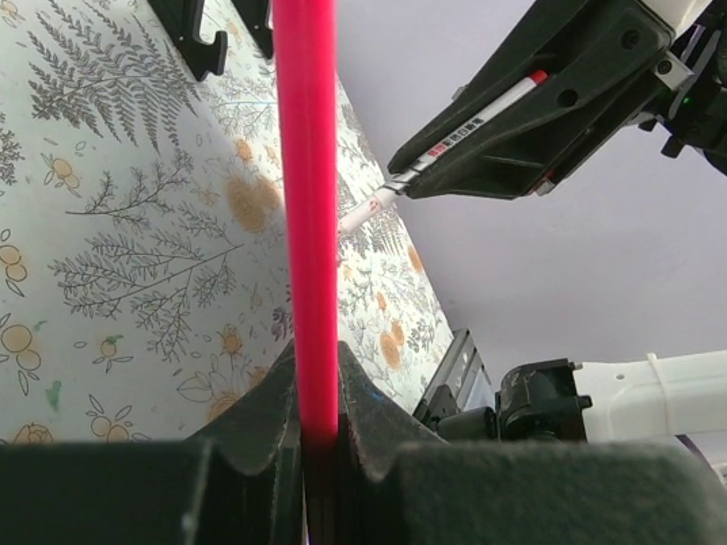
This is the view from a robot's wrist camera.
In terms of depth, which comes first from the camera: the marker at (468, 125) or pixel (726, 160)?
[A] pixel (726, 160) [B] the marker at (468, 125)
[B] the marker at (468, 125)
Find the depth of pixel (231, 2).
[A] 104 centimetres [B] 448 centimetres [C] 216 centimetres [D] 50 centimetres
[D] 50 centimetres
50 centimetres: is pixel (616, 75) farther than that from the camera?
[A] Yes [B] No
[B] No
